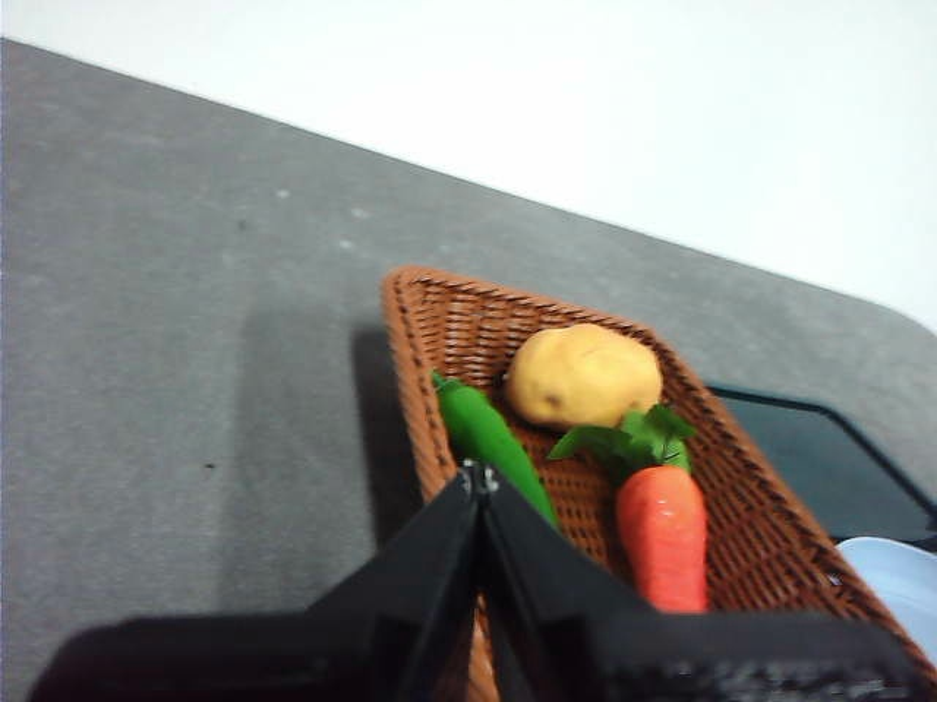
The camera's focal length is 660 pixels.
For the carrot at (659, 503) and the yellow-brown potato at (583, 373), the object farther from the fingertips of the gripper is the yellow-brown potato.
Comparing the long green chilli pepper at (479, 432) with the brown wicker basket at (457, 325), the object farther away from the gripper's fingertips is the brown wicker basket.
